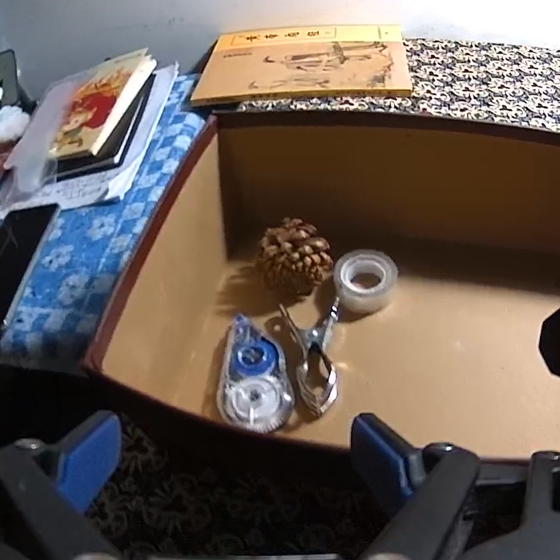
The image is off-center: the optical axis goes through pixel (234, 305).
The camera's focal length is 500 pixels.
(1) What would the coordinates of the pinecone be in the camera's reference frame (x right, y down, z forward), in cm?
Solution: (3.1, -2.4, 30.9)
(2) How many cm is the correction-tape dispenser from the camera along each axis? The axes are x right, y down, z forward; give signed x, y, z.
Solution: (0.5, 5.3, 29.2)
